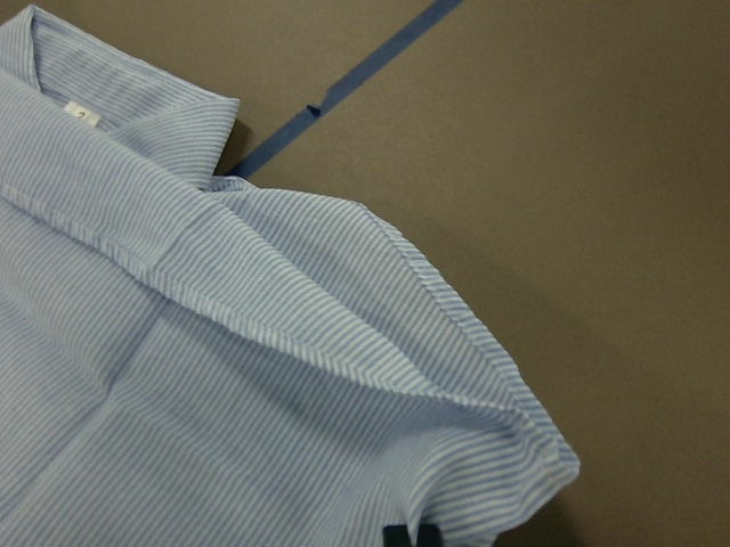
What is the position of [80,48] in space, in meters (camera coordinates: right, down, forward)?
(-0.144, -0.113, 0.265)

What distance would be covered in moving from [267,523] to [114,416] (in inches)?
2.50

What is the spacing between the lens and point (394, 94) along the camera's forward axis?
0.778 ft

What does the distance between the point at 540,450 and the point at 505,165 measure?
115mm

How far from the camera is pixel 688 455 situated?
172mm

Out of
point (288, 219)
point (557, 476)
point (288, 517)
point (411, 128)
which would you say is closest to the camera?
point (557, 476)

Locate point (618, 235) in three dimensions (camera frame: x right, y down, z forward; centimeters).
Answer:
(9.5, -1.4, 19.9)

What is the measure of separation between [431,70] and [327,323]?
13.1 cm

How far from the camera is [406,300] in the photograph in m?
0.182

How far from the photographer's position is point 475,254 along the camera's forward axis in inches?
8.17

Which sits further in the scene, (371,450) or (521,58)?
(521,58)

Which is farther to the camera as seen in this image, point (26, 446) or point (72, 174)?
point (72, 174)

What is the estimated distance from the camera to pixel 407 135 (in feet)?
0.754

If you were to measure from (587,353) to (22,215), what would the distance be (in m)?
0.224

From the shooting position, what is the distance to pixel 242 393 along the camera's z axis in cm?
18.3

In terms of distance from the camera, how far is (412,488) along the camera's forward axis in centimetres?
15.1

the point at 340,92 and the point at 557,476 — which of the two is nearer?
the point at 557,476

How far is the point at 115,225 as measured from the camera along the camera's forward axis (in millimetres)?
199

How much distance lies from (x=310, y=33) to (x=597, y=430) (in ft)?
0.709

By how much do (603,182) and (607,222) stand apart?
17 mm

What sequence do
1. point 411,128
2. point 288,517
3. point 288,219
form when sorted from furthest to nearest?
point 411,128
point 288,219
point 288,517

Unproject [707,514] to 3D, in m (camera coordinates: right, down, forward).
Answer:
(0.108, 0.077, 0.166)

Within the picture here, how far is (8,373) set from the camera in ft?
0.635
